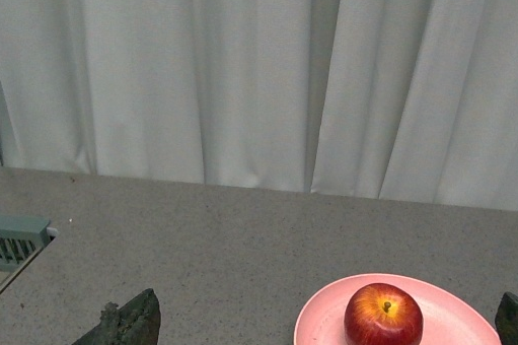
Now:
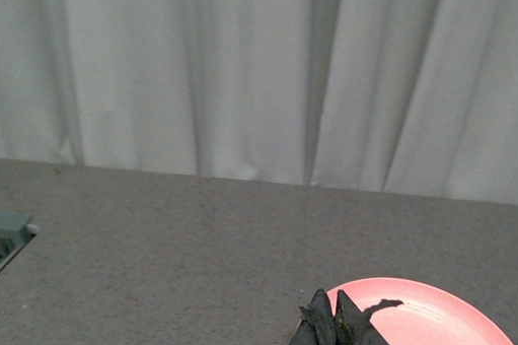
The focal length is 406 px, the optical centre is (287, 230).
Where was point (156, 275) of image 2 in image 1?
[167, 272]
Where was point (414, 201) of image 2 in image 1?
[407, 206]
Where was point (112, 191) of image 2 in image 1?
[124, 197]
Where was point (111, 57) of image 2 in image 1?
[125, 73]
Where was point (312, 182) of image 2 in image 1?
[312, 189]
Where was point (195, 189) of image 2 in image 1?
[202, 195]
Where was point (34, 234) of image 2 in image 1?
[53, 237]
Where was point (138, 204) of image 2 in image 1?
[149, 209]
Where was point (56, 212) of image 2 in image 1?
[73, 216]
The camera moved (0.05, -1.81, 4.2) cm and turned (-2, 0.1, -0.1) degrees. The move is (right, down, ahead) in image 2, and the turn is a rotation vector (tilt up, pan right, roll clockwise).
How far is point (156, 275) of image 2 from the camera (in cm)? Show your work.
In image 1: (167, 272)
Lens distortion: small
With the camera's turn undone = (167, 272) rotated by (2, -0.1, 0.1) degrees = (167, 258)
Disparity in y = 258 - 275 = -17 px
Pixels from centre = 258 - 230 = 28 px
Depth = (focal length * move down - pixels from centre * move ahead) / disparity = (406 * (-1.81) - 28 * 4.2) / (-17) = (-734.86 - 117.6) / (-17) = -852.46 / (-17) = 50.1 cm
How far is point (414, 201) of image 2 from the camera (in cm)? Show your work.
In image 1: (407, 206)
Lens distortion: small
With the camera's turn undone = (407, 206) rotated by (2, -0.1, 0.1) degrees = (407, 192)
Disparity in y = 192 - 201 = -9 px, too small to triangulate
Depth ≈ 68.7 cm
